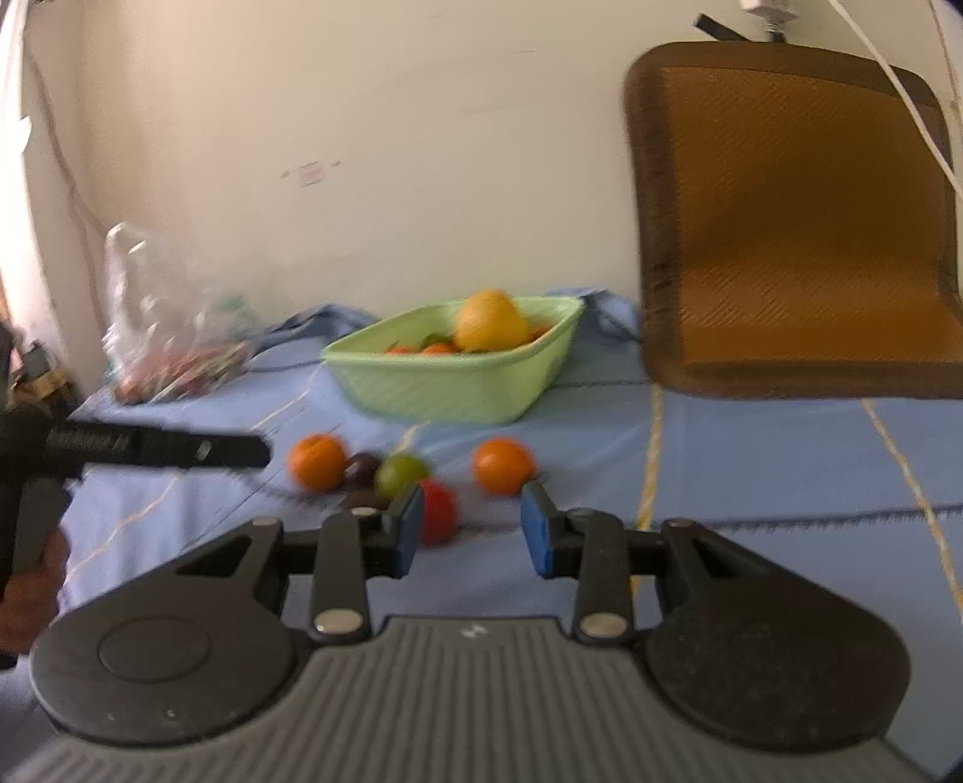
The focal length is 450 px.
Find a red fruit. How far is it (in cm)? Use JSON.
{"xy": [439, 528], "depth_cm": 19.0}
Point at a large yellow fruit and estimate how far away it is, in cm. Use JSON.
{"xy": [489, 321], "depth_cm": 34.9}
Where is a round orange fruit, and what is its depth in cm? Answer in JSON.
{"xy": [503, 463], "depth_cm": 21.4}
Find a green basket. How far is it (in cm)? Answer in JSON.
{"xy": [479, 387], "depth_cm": 26.9}
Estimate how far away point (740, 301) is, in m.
0.338
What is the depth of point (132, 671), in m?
0.036
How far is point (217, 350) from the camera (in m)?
0.482
